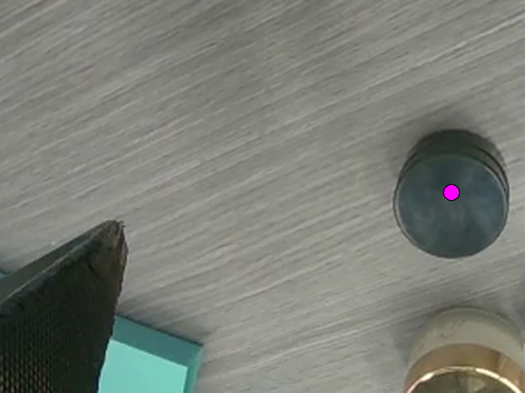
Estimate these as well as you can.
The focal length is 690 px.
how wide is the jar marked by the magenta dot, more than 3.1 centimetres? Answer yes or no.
Yes
